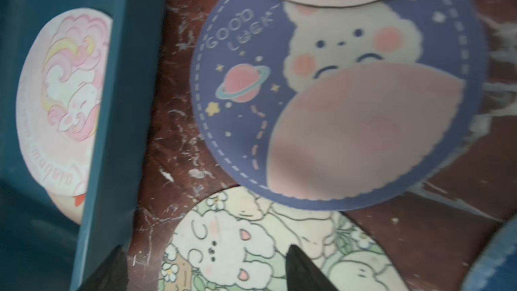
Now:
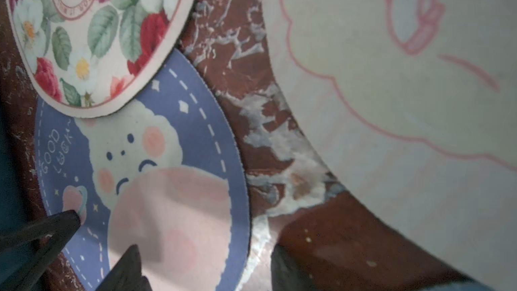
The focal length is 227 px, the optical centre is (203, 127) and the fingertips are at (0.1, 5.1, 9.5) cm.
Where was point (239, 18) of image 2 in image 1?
out of view
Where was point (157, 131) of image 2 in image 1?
[396, 32]
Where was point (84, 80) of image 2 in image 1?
out of view
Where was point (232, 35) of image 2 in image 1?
out of view
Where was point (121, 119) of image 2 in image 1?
[353, 15]
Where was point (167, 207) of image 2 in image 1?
[379, 96]
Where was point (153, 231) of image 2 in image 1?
[348, 115]
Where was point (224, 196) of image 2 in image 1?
[457, 92]
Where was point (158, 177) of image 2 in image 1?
[380, 69]
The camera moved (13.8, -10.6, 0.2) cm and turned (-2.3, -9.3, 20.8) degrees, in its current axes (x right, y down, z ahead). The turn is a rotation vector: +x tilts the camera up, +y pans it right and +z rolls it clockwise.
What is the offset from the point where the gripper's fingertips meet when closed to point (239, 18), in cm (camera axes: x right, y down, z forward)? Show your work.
In image 1: out of view, so can't triangulate
Estimated depth ≈ 9.2 cm
Right of the camera ≈ 1.4 cm
Down from the camera ≈ -4.1 cm
From the fingertips = (right, down, depth) - fingertips = (1.4, -4.1, 9.2) - (0.1, 5.1, 9.5) = (1.3, -9.2, -0.3) cm
If I closed now, would that point be between the fingertips? no
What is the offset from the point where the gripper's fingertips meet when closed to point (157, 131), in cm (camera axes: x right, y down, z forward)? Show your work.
In image 1: (396, 32)
Lens distortion: small
Corrected for the turn = (396, 32) rotated by (2.3, 9.3, -20.8) degrees = (415, -77)
Shift in x = 415 - 157 = 258 px
Pixels from centre = 415 - 203 = 212 px
Depth = (focal length · move right - pixels from centre · move ahead) / shift = (227 · 13.8 - 212 · 0.2) / 258 = (3132.6 - 42.4) / 258 = 3090.2 / 258 = 12.0 cm
Right of the camera = (x - centre x) · depth / focal length = (157 - 203) · 12.0 / 227 = -2.4 cm
Down from the camera = (y - centre y) · depth / focal length = (131 - 127) · 12.0 / 227 = 0.2 cm
From the fingertips = (right, down, depth) - fingertips = (-2.4, 0.2, 12.0) - (0.1, 5.1, 9.5) = (-2.5, -4.9, 2.5) cm
If I closed now, would that point be between the fingertips? no
